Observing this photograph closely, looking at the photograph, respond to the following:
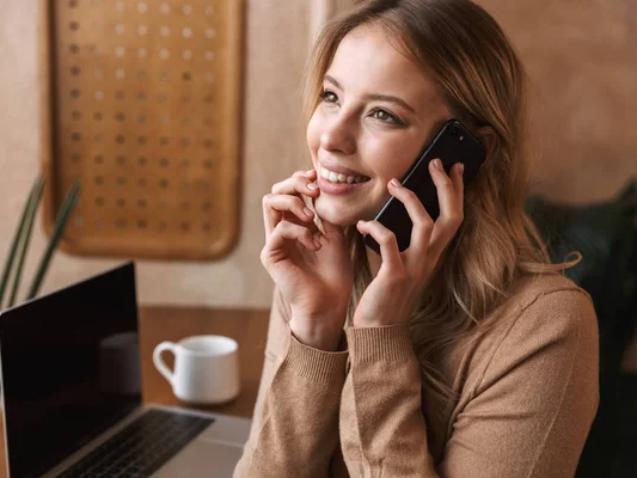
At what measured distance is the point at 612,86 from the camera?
7.04 feet

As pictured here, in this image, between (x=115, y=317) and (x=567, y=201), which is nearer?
(x=115, y=317)

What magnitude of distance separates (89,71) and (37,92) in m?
0.16

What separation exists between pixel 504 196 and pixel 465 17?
28 cm

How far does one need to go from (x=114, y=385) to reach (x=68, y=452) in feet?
0.46

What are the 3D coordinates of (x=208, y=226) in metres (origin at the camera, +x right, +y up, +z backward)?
(-0.34, 0.04, -2.22)

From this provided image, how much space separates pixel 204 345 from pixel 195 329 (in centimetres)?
38

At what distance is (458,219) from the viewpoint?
96cm

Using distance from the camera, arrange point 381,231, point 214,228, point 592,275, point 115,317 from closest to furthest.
point 381,231 → point 115,317 → point 592,275 → point 214,228

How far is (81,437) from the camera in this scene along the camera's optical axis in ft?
3.57

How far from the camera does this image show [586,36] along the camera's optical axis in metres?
2.11

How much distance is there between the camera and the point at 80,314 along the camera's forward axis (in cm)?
108

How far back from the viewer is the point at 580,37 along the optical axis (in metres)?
2.11

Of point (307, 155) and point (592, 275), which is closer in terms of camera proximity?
point (307, 155)

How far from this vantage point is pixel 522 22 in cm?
209

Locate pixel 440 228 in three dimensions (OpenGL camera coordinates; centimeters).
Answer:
(16, 1, -96)

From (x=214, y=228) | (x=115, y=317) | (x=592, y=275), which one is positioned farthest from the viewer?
(x=214, y=228)

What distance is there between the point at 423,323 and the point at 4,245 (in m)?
1.62

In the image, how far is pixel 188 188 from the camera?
2187 millimetres

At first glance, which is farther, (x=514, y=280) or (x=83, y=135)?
(x=83, y=135)

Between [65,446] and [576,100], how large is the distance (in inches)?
68.8

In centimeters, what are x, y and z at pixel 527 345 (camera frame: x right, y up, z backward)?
(26, -13, -88)

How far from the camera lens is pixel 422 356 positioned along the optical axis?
1.02m
